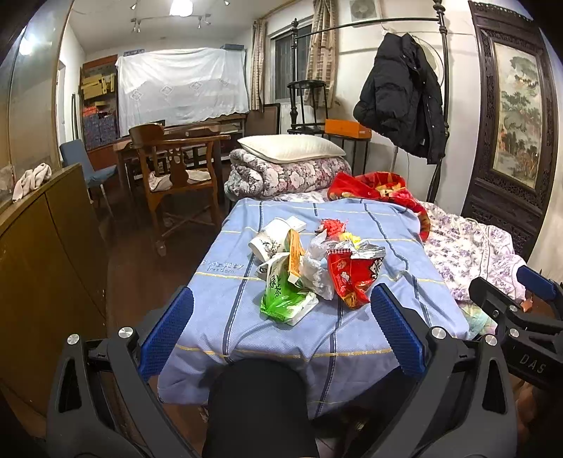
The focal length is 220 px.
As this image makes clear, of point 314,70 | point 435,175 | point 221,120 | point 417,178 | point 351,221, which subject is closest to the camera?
point 351,221

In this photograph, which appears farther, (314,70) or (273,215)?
(314,70)

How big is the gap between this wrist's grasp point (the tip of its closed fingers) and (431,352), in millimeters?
94

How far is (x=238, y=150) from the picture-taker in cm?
133.5

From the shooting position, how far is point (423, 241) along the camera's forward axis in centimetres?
81.6

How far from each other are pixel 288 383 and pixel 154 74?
3.41 meters

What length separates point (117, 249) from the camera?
123.2 centimetres

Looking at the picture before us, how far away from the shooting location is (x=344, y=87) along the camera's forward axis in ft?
5.60

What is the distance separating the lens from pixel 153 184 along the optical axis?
108.7cm

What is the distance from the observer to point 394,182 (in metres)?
1.11

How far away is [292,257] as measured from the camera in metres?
0.32

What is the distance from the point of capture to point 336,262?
29.2 cm

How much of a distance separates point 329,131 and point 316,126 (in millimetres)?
371

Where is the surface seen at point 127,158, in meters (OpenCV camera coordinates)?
(-1.163, -0.506, 1.270)

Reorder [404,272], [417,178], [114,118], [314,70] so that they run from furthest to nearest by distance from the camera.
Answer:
[114,118] > [314,70] > [417,178] > [404,272]

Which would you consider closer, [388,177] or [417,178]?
[388,177]

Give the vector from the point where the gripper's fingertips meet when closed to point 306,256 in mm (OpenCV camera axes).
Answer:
(33, 7, 160)

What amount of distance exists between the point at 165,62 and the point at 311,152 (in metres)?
2.67

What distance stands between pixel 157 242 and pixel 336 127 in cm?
155.1

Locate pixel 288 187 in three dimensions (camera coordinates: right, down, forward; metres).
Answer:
(0.035, -0.210, 1.208)

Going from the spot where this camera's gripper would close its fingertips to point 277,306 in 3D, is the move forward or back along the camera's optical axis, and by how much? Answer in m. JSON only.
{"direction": "forward", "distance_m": 0.167}

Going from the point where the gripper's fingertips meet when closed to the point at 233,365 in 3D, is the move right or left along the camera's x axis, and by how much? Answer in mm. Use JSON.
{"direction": "left", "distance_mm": 66}

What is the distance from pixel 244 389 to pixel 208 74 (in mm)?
3517

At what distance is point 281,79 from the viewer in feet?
8.10

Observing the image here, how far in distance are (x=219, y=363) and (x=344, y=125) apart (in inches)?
66.53

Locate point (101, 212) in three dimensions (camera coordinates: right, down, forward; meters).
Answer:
(-2.037, -0.147, 1.812)
